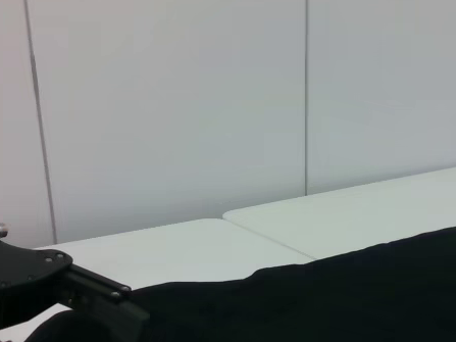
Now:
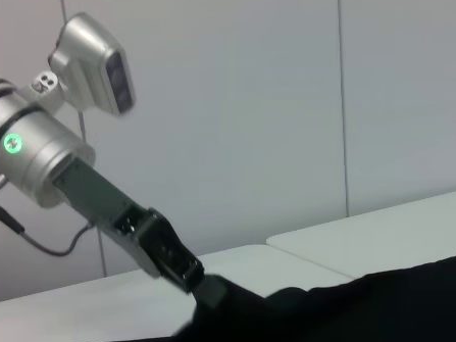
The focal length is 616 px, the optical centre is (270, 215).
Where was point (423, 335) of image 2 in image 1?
[371, 312]
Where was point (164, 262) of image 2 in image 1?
moved
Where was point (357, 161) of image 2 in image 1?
[318, 140]
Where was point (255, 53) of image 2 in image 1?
[220, 23]
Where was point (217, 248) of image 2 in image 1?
[174, 219]
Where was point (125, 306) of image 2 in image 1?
hidden
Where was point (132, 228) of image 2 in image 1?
moved
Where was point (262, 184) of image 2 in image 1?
[222, 157]
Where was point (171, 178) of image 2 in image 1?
[128, 146]
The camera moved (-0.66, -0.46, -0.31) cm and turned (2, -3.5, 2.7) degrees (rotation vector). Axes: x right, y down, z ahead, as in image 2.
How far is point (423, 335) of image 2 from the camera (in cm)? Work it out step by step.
In image 1: (371, 312)
Lens distortion: small
Without the rotation = (371, 312) rotated by (-2, 3.5, -2.7) degrees = (416, 330)
Disparity in x = 416 - 423 = -7 px, too small to triangulate
Depth by eye ≈ 54.2 cm
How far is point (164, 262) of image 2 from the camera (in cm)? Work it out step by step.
In image 1: it moved, so can't triangulate
Depth by eye ≈ 48.7 cm
